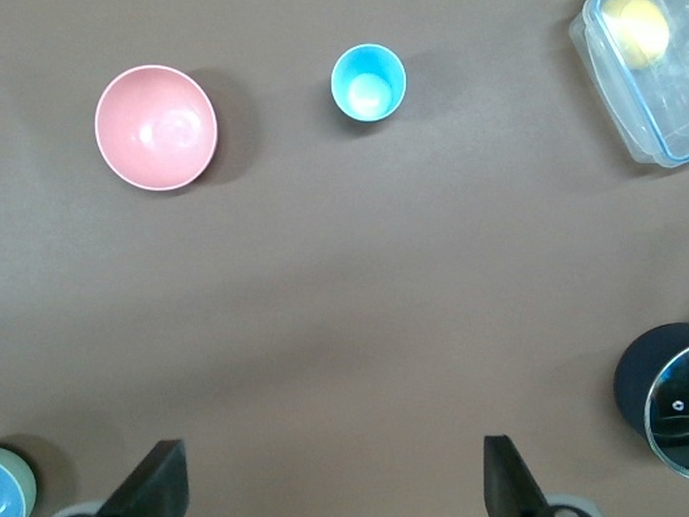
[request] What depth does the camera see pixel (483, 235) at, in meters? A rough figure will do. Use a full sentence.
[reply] From where the picture was taken, pixel (483, 235) is about 0.61 m away.
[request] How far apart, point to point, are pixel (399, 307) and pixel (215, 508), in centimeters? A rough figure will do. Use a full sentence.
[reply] As the crow flies, pixel (399, 307) to pixel (215, 508) is 37 cm.
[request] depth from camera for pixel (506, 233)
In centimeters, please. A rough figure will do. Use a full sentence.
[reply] Relative to the camera, pixel (506, 233) sits at a depth of 60 cm.
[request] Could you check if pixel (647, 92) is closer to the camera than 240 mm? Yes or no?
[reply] No.
